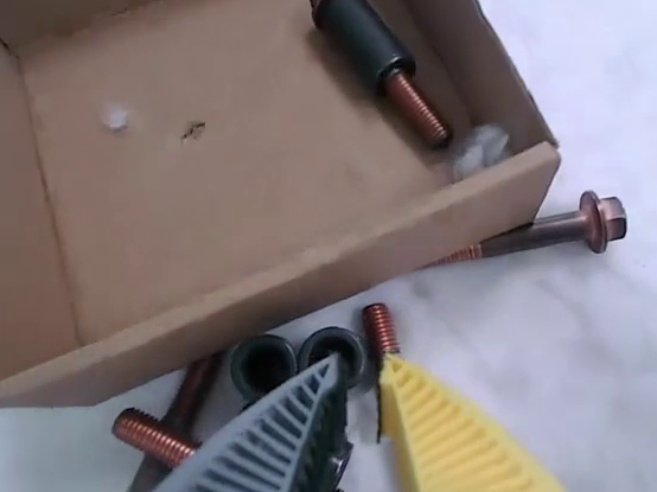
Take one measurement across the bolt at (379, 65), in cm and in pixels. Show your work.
Real size ≈ 1.7 cm
Opposite edges: (363, 78), (405, 46)
Apparent size = √((405 − 363)² + (78 − 46)²) = 53 px
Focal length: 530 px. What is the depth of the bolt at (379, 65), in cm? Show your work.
Depth = focal length × real size ÷ apparent size = 530 × 1.7 ÷ 53 = 17.0 cm
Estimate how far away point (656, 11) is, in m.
0.22
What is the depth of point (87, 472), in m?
0.15
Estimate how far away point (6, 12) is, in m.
0.18
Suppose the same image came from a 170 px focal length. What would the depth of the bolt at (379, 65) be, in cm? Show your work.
Depth = focal length × real size ÷ apparent size = 170 × 1.7 ÷ 53 = 5.5 cm
